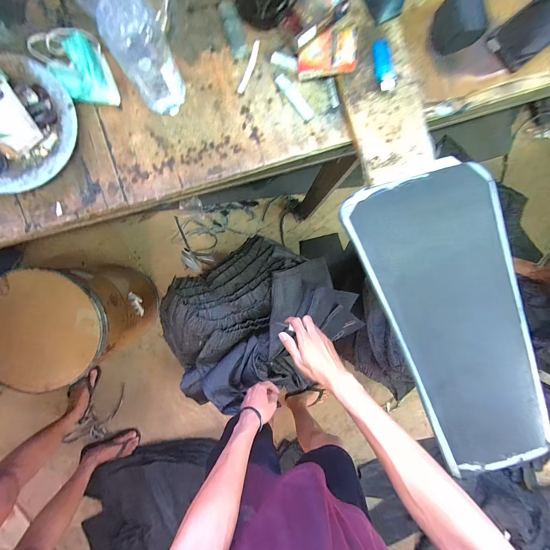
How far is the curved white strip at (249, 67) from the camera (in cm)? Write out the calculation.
Opposite edges: (259, 39), (239, 94)
True span ≈ 9.6 cm
Apparent span = √((259 - 239)² + (94 - 39)²) = 59 px
Focal length ≈ 240 px
Depth = focal length × true span / apparent span = 240 × 9.6 / 59 = 39.1 cm
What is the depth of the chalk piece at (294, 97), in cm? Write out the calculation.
Opposite edges: (277, 75), (312, 119)
True span ≈ 9.2 cm
Apparent span = √((312 - 277)² + (119 - 75)²) = 56 px
Depth = focal length × true span / apparent span = 240 × 9.2 / 56 = 39.4 cm
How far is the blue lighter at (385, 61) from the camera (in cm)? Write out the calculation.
Opposite edges: (381, 38), (387, 91)
True span ≈ 8.6 cm
Apparent span = √((387 - 381)² + (91 - 38)²) = 53 px
Depth = focal length × true span / apparent span = 240 × 8.6 / 53 = 38.9 cm
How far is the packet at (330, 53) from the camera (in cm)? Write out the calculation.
Opposite edges: (297, 54), (356, 54)
True span ≈ 9.2 cm
Apparent span = 356 - 297 = 59 px
Depth = focal length × true span / apparent span = 240 × 9.2 / 59 = 37.4 cm
